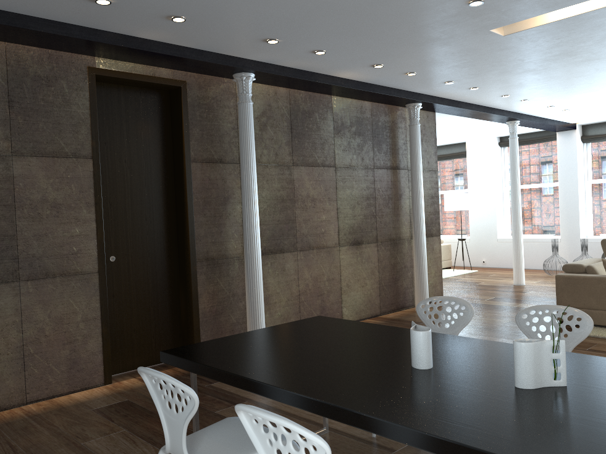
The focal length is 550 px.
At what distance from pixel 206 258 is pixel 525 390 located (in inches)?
157

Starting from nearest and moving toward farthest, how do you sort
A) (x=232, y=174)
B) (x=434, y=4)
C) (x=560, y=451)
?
(x=560, y=451) < (x=434, y=4) < (x=232, y=174)

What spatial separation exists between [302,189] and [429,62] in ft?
6.56

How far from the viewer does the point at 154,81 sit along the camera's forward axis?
520 centimetres

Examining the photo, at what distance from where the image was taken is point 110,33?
448cm

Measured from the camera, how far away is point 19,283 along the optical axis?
14.4 ft

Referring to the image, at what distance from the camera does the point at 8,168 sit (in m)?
4.34

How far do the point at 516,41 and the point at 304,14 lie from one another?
227 cm

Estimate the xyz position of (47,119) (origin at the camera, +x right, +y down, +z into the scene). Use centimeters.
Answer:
(-212, -89, 454)

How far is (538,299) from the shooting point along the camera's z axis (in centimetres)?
815

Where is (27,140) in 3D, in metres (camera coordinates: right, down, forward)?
(-2.23, -0.70, 4.44)

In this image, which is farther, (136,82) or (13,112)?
(136,82)

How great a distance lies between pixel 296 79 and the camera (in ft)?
19.4

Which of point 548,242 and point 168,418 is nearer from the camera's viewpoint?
point 168,418

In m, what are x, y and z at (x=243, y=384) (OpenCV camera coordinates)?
(-0.26, 0.69, 2.38)

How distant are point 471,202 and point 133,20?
9.08 m

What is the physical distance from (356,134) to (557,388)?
5.45 metres

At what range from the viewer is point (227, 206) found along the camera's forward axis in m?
5.76

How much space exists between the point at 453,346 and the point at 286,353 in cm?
83

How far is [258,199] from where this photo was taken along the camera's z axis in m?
6.04

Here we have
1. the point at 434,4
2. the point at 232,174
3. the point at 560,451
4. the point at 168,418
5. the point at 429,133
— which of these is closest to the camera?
the point at 560,451

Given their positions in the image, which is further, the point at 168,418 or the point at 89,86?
the point at 89,86

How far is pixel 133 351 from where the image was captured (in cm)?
527
